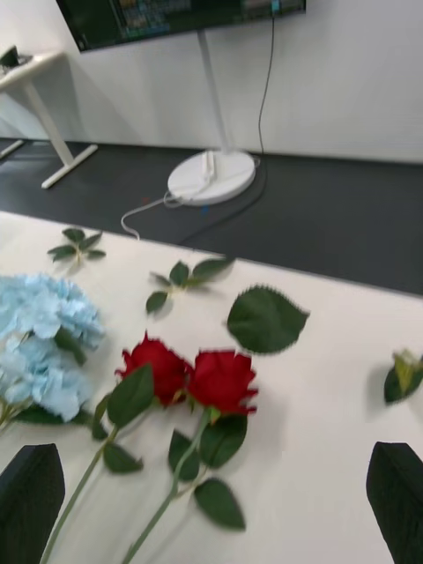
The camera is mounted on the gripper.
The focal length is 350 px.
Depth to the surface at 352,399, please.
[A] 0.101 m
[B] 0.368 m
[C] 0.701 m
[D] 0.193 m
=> B
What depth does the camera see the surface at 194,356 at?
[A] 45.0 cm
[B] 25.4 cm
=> A
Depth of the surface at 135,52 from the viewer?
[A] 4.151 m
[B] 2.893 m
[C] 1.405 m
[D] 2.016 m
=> D
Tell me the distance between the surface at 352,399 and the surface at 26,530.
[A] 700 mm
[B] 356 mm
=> B
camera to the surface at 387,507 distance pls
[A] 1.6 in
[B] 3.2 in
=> B
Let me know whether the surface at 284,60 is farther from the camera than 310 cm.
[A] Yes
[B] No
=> B
